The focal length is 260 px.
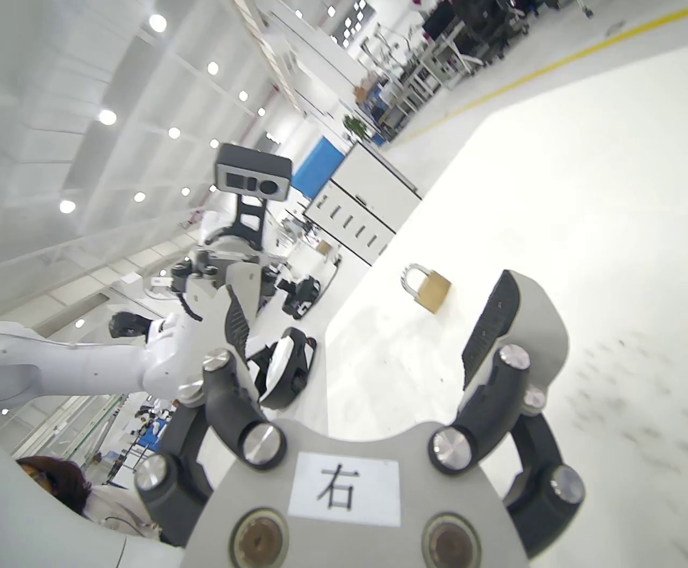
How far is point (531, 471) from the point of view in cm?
6.2

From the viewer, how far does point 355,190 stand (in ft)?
6.187

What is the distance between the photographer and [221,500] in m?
0.047

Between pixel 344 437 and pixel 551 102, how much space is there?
1.759 ft

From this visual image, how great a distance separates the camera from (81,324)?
361.9 cm

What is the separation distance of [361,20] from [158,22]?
13.718ft

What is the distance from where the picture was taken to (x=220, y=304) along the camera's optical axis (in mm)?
103

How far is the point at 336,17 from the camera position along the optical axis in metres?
4.967

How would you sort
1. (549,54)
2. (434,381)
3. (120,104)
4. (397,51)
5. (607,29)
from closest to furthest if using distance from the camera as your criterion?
1. (434,381)
2. (607,29)
3. (549,54)
4. (120,104)
5. (397,51)

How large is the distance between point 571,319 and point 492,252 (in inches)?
4.82

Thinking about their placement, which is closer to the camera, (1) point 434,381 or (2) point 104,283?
(1) point 434,381

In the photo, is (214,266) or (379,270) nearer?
(214,266)

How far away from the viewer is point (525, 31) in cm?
297.4

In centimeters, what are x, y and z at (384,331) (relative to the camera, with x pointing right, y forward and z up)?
(5.3, 38.7, -9.1)

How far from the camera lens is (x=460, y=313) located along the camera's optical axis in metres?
0.274

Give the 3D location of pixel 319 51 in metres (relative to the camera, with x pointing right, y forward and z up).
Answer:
(-0.504, 3.987, 3.520)

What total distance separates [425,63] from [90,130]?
465.7cm
